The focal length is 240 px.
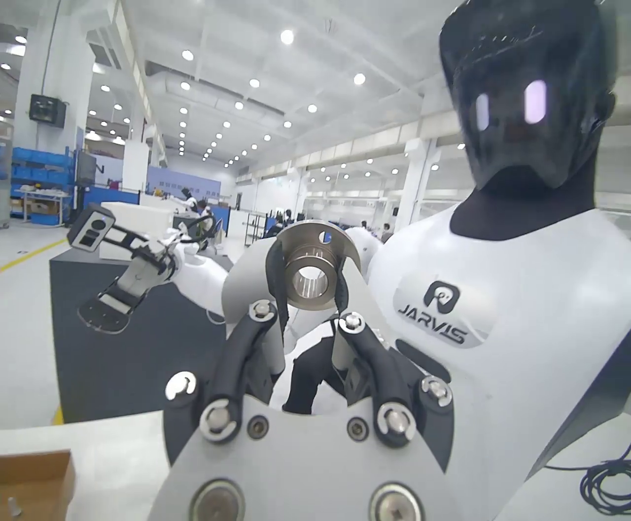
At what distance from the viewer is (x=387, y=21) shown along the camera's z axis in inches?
122.69

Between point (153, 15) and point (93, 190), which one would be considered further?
point (93, 190)

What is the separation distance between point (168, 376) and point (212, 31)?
5.486m

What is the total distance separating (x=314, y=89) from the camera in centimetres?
503.1

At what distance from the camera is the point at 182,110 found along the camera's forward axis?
260.85 inches

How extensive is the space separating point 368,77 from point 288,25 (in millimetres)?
1723

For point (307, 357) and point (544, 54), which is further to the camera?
point (307, 357)

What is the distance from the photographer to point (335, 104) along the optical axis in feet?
17.809

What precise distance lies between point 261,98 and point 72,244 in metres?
6.882

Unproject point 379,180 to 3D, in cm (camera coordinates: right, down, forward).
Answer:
(207.8, -239.8, 677.6)

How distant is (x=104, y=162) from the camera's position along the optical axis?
19.402 feet

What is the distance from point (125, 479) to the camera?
404 mm

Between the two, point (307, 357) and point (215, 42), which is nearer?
point (307, 357)

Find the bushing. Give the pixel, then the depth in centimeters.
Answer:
[300, 256], 12.5 centimeters

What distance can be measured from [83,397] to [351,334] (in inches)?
60.02

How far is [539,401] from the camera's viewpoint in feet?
0.570

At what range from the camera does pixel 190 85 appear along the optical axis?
575.7 cm

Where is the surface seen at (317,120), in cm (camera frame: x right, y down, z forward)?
(27.6, -389.2, 631.6)
